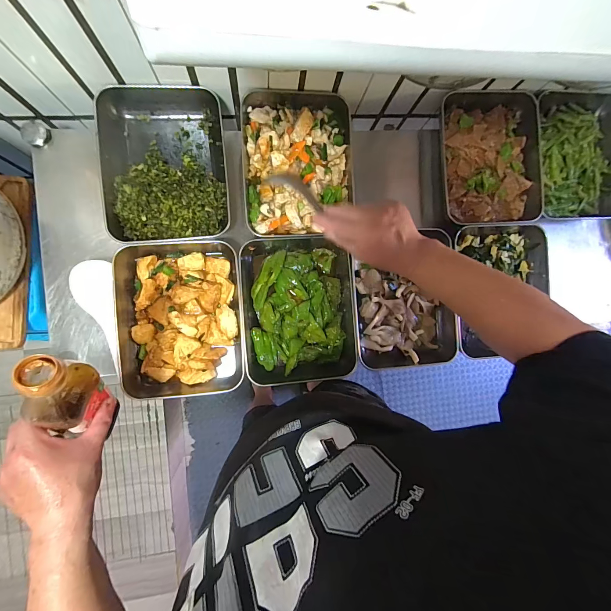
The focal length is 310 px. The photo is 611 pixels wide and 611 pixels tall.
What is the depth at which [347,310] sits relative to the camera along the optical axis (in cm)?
56.9

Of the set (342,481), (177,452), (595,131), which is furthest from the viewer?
(177,452)

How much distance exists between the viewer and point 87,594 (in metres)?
0.299

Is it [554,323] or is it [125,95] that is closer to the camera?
[554,323]

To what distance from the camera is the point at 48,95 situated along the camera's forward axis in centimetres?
52.1

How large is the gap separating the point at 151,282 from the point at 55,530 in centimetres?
34.3

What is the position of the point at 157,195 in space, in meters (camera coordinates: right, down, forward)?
(-0.251, -0.187, 0.524)

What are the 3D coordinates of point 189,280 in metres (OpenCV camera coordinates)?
(-0.203, -0.044, 0.542)

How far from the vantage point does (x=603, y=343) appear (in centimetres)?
29.8

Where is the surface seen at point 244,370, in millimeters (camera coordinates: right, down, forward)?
(-104, 110, 522)

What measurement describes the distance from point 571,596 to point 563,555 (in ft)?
0.077

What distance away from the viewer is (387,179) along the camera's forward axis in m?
1.218

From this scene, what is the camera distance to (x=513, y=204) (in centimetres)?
64.5

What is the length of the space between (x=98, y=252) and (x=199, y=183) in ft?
0.698

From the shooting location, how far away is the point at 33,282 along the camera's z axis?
60.3 centimetres

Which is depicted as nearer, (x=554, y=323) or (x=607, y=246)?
(x=554, y=323)

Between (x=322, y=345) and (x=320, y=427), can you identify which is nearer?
(x=320, y=427)

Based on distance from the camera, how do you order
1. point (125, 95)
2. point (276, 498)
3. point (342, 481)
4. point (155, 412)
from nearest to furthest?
1. point (342, 481)
2. point (276, 498)
3. point (125, 95)
4. point (155, 412)

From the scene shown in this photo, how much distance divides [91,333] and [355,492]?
514 mm

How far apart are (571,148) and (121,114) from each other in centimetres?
86.9

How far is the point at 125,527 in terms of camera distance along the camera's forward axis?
106.0 centimetres

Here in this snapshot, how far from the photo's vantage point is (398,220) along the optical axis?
45.8cm

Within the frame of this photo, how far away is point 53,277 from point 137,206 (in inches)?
7.33
